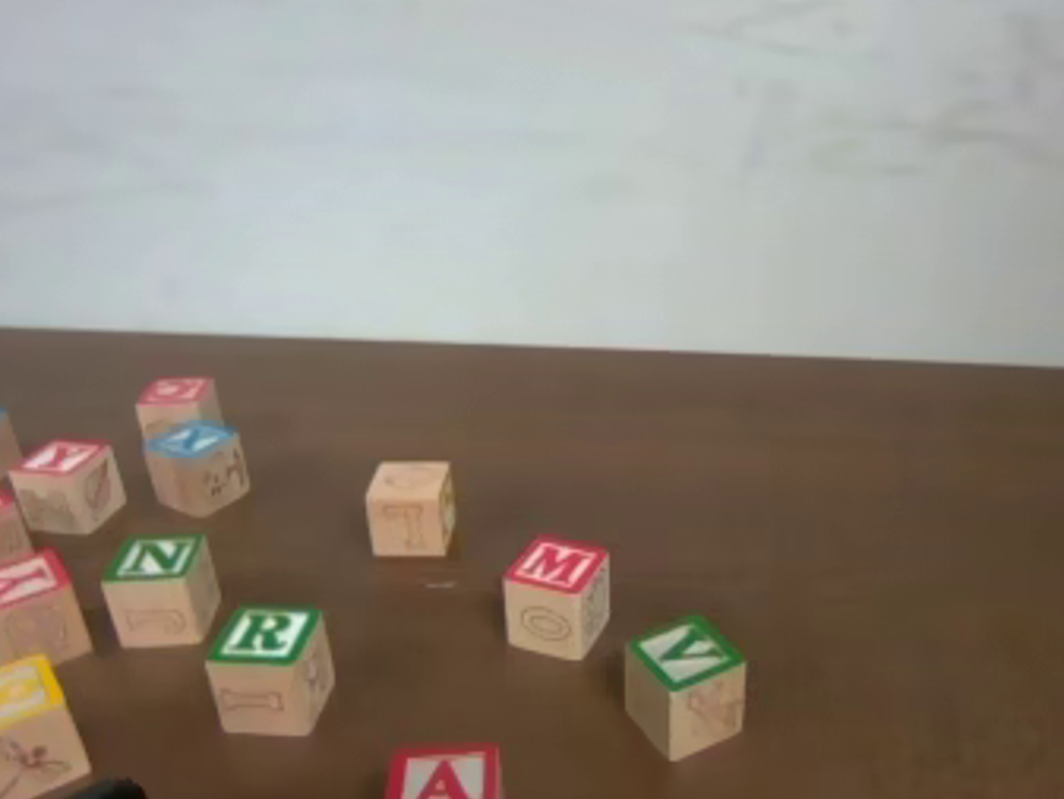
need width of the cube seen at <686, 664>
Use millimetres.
Best guess: 42mm.
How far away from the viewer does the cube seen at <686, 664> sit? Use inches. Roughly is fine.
Close to 13in.
